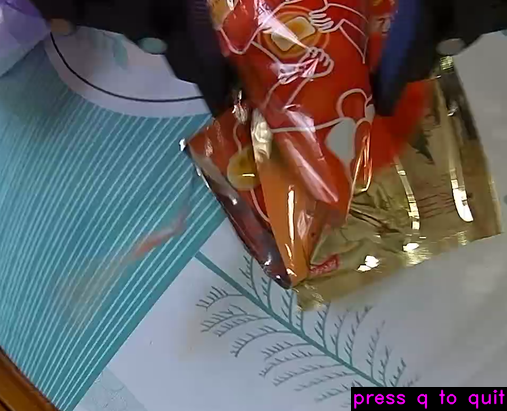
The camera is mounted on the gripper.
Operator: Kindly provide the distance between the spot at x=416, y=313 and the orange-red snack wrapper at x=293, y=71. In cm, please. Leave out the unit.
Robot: 10.8
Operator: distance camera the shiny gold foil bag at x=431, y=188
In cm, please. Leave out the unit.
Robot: 10.4
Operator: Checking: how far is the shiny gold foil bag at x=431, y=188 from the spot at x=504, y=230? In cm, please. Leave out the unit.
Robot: 4.6
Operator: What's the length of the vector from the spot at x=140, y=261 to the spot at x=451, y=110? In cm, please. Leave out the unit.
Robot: 14.1
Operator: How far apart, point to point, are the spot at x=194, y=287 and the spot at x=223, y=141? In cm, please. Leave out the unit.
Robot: 6.4
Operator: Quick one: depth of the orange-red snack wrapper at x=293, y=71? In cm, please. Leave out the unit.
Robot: 9.0
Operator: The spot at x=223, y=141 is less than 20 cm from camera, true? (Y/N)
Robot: Y.
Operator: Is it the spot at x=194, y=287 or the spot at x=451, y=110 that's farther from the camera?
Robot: spot at x=194, y=287
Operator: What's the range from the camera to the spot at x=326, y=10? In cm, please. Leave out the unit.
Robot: 8.7
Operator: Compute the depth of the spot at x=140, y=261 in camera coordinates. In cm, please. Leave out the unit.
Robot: 13.6
